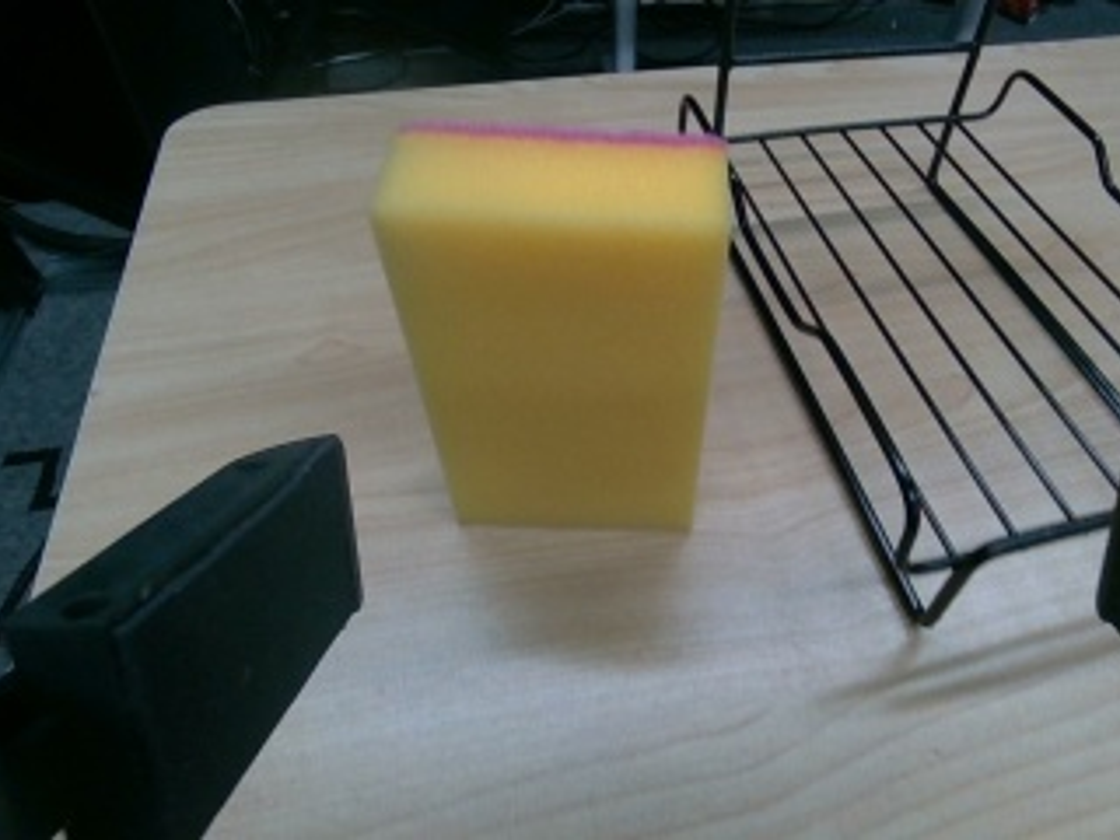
1. Before I do anything, I need to know how wide the sponge is.
A) 6.7 cm
B) 3.2 cm
A) 6.7 cm
2. Estimate the camera's range to the sponge.
A) 8.8 cm
B) 14.4 cm
C) 23.4 cm
D) 38.2 cm
B) 14.4 cm
3. From where this photo was taken, how far away is the rack?
A) 27.8 cm
B) 17.3 cm
A) 27.8 cm
